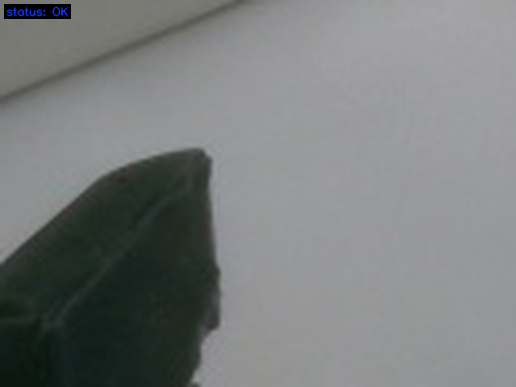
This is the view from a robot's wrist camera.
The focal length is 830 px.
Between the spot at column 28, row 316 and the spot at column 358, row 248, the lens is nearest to the spot at column 28, row 316.
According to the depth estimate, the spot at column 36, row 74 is 38 centimeters from the camera.
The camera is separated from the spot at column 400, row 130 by 32 centimeters.
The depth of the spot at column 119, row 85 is 38 centimeters.
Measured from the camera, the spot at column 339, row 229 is 29 centimeters away.
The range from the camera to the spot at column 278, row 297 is 27 centimeters.
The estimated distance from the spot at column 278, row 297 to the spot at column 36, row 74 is 17 centimeters.
